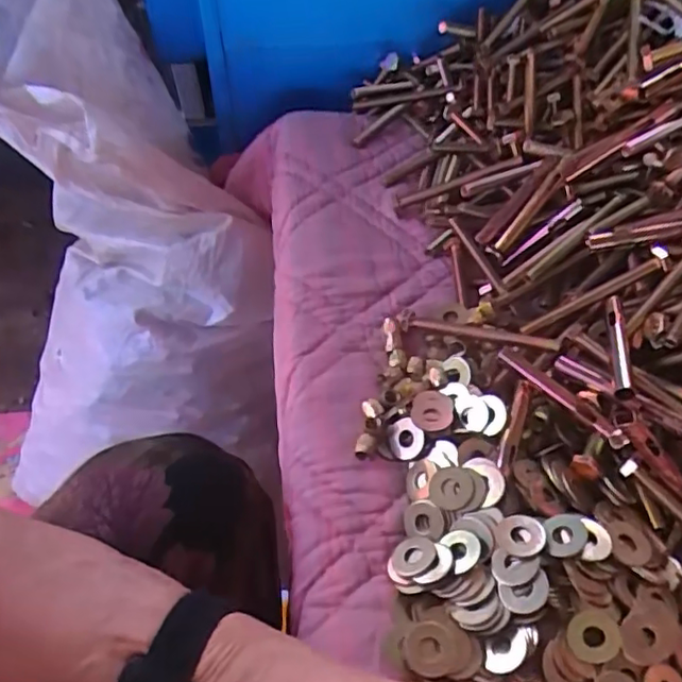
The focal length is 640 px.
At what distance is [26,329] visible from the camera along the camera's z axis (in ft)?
3.811

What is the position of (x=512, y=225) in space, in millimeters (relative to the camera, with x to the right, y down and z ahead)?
(124, -83, 464)

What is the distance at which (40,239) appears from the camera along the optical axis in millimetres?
1388

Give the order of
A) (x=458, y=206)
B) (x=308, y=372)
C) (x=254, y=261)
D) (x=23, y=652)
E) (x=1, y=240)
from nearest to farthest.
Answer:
(x=23, y=652) → (x=308, y=372) → (x=458, y=206) → (x=254, y=261) → (x=1, y=240)

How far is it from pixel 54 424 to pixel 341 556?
49.6cm

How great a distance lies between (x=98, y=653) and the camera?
0.260m

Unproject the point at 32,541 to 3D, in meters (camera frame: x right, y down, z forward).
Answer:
(-0.137, 0.089, 0.286)

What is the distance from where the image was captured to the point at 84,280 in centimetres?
68.3

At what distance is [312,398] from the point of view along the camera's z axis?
1.349 ft

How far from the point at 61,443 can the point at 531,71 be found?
2.002 feet

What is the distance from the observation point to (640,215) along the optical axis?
44.7cm

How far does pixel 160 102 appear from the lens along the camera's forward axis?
663mm

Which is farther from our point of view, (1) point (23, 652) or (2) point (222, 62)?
(2) point (222, 62)

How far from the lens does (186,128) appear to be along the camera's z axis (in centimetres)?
72.3

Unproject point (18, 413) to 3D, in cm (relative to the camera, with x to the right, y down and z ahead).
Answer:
(-51.0, 11.5, 101.9)

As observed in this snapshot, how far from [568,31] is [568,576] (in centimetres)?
42.3

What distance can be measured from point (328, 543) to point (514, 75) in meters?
0.395

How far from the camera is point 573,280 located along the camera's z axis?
0.453 m

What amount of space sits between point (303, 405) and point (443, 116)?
323mm

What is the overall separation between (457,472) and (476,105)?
342 mm

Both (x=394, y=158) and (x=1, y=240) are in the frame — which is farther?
(x=1, y=240)

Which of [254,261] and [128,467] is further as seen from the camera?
[254,261]

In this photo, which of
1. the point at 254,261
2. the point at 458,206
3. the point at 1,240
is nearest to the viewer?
the point at 458,206
